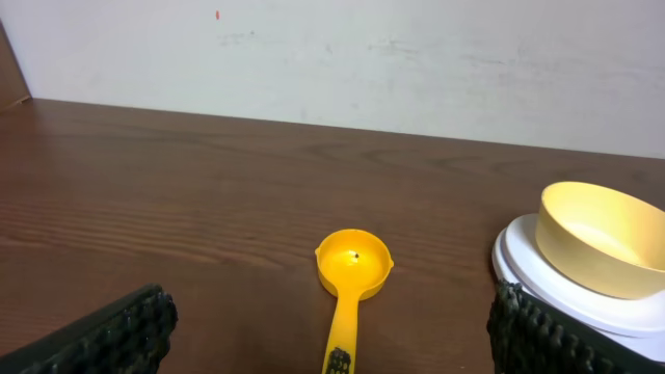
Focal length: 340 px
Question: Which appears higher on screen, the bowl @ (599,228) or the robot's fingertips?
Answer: The bowl @ (599,228) is higher in the picture.

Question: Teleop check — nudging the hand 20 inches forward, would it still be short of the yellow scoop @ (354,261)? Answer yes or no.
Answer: no

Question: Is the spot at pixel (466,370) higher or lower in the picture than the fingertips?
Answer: The spot at pixel (466,370) is lower in the picture.

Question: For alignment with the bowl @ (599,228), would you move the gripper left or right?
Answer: From what I can see, right.

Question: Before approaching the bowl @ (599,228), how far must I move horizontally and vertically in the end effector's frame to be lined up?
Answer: The in-plane displacement from the gripper axis to the bowl @ (599,228) amounts to 25.9 centimeters to the right and 10.7 centimeters down.

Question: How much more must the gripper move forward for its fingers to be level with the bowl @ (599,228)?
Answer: 20.6 centimeters from the fingertips.

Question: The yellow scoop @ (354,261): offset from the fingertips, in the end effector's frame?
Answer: Measured from the fingertips in the tool frame, the yellow scoop @ (354,261) lies 1.9 centimeters to the right, 13.2 centimeters down and 18.6 centimeters forward.

